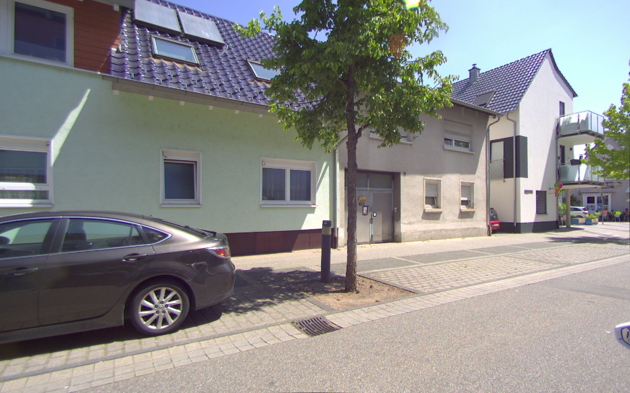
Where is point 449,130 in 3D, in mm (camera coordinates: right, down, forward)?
(6178, -3062, 15127)

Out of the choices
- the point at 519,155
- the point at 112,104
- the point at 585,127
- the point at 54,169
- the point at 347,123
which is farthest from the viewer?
the point at 585,127

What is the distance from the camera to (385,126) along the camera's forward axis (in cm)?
754

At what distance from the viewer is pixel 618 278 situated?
6729 mm

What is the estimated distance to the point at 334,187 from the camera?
36.4 ft

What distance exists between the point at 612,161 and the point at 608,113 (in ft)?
7.61

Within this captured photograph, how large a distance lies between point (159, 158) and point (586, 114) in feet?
77.6

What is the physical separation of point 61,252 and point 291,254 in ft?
20.6

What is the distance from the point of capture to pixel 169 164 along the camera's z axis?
28.4 feet

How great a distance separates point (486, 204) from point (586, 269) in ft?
41.6

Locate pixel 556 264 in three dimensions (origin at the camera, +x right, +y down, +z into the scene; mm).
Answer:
(6258, 1645, 8456)

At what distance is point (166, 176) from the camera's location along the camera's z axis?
8.54 m

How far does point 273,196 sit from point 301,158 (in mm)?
1458

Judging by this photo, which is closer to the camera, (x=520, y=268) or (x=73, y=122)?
(x=73, y=122)

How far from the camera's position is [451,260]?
29.1ft

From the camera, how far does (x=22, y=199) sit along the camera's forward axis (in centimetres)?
697

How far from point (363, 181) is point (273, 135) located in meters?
4.23

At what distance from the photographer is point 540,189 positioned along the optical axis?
20.1 metres

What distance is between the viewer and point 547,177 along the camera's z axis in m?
20.4

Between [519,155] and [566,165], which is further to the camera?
[566,165]

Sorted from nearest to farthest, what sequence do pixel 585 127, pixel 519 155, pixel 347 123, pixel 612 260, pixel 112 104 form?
pixel 347 123 → pixel 112 104 → pixel 612 260 → pixel 519 155 → pixel 585 127

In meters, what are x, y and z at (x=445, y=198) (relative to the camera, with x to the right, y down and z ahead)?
(5.84, -0.01, 14.79)

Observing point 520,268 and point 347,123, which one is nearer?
point 347,123
